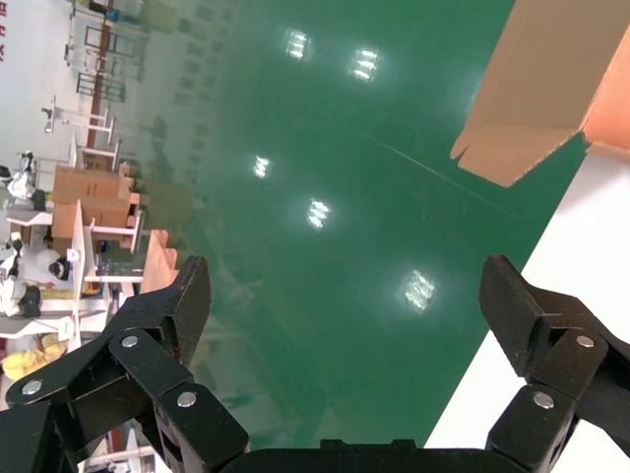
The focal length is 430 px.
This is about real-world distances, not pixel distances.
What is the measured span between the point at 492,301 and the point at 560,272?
19.3cm

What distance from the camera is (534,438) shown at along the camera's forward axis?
0.074 metres

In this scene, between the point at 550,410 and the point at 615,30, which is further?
the point at 615,30

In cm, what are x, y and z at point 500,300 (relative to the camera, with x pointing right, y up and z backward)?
(6.1, -2.1, -14.0)

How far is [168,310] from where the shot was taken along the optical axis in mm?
120

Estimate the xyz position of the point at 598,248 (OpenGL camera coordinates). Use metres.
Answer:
(0.191, -0.008, -0.283)

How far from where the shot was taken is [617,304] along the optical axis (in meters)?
0.272

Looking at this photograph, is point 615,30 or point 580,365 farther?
point 615,30

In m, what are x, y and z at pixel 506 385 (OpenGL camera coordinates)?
(0.149, -0.116, -0.329)

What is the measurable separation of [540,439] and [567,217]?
0.891 feet

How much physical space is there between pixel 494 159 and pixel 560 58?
0.078m

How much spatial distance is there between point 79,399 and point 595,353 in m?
0.117

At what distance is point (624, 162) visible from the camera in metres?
0.273

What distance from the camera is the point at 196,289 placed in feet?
0.465

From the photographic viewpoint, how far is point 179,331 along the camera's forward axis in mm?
123

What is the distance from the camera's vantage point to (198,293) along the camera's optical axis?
0.144m

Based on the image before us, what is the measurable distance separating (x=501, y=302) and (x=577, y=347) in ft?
0.133

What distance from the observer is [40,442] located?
76 mm

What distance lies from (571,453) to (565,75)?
0.829ft

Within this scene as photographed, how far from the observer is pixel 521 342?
0.409ft
